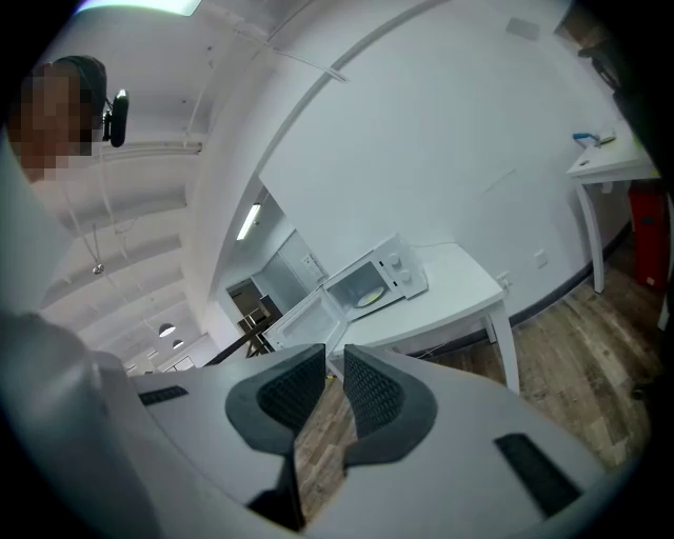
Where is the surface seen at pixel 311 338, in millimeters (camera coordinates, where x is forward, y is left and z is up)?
(660, 106, -295)

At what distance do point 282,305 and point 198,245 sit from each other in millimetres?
3059

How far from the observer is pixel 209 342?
4646 mm

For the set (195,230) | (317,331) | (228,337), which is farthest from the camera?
(228,337)

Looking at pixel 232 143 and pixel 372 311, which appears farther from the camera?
pixel 232 143

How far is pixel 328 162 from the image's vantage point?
0.989 m

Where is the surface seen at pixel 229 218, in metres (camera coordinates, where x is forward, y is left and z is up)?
(1.671, 1.286, 0.632)

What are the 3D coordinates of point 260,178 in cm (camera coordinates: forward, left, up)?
(131.4, 71.2, 87.8)

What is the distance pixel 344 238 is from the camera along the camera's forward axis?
114.1cm

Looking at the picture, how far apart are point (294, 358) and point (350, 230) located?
42.40 inches

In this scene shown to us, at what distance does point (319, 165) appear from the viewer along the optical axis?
1.026 metres

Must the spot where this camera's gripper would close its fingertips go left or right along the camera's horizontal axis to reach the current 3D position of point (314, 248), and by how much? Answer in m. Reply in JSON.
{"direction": "left", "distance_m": 0.168}

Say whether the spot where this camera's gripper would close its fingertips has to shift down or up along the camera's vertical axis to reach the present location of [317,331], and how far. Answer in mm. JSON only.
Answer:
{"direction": "down", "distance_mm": 224}

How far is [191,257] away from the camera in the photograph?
9.708 feet

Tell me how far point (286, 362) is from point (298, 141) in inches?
56.35

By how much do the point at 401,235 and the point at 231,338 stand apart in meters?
5.255

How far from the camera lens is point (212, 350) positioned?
4.599m

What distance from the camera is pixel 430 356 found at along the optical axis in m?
1.150

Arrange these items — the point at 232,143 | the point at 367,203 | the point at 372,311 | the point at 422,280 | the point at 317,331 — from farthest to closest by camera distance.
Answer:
1. the point at 232,143
2. the point at 367,203
3. the point at 372,311
4. the point at 317,331
5. the point at 422,280

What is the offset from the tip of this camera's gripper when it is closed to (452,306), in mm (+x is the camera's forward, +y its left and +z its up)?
(309, -360, -57)

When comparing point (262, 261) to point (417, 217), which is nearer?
point (417, 217)

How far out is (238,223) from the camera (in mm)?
1807

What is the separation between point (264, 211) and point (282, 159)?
2805mm

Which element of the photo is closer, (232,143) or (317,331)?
(317,331)

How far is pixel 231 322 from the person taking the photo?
12.307ft

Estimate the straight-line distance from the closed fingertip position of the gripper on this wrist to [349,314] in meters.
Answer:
0.766

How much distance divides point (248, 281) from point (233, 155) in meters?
4.207
